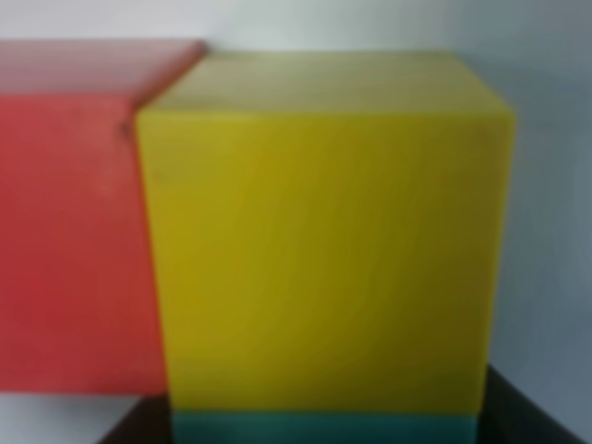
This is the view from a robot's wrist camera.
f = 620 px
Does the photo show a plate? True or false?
False.
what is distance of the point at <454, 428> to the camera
The camera sees the point at <454, 428> at a depth of 9.0 cm.
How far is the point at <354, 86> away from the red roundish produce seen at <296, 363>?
This photo doesn't show any red roundish produce.
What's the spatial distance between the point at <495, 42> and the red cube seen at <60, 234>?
The straight-line distance between the point at <495, 42> and the red cube seen at <60, 234> is 7.3 cm.
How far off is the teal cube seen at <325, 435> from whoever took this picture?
The camera sees the teal cube seen at <325, 435> at a depth of 9.1 cm.
